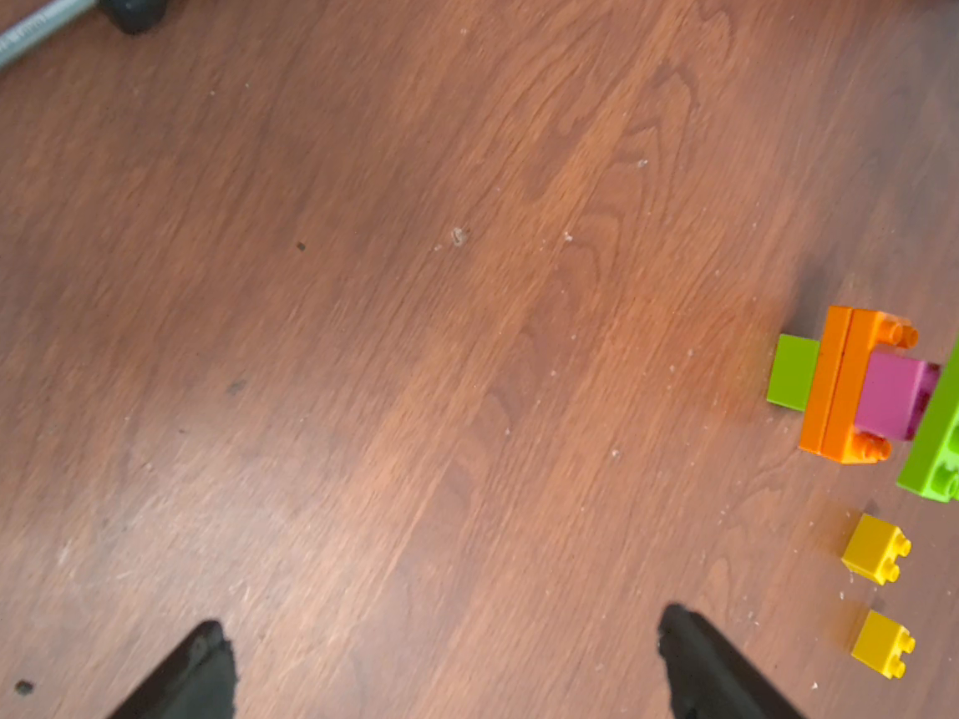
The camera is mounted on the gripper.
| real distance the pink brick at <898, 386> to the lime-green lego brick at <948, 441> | 2.6 cm |
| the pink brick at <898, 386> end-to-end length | 3.3 cm |
